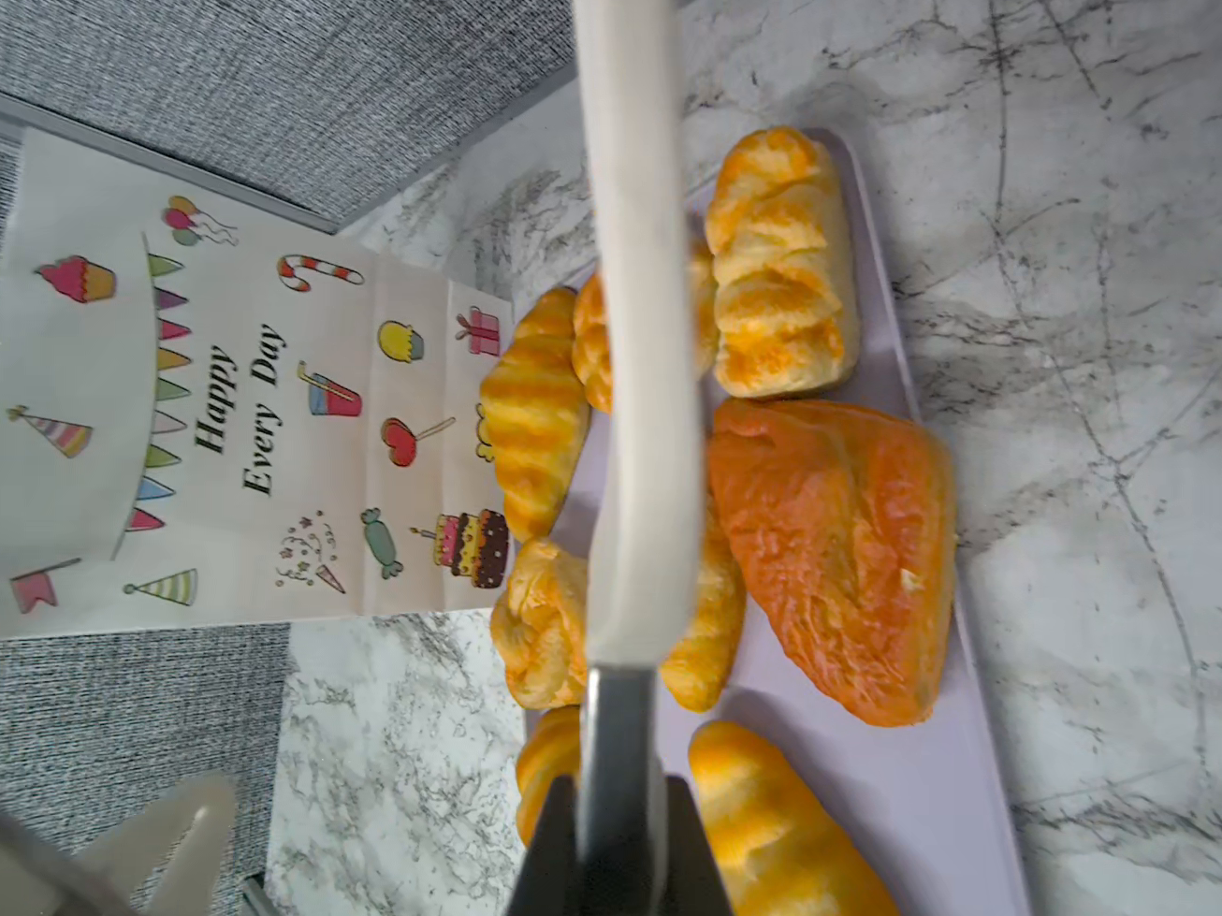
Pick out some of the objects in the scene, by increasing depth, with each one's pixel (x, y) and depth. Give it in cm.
golden bread: [837, 519], 23.5 cm
golden bread: [778, 232], 26.6 cm
golden bread: [696, 672], 29.5 cm
golden bread: [552, 751], 33.9 cm
golden bread: [537, 630], 35.6 cm
golden bread: [537, 411], 37.7 cm

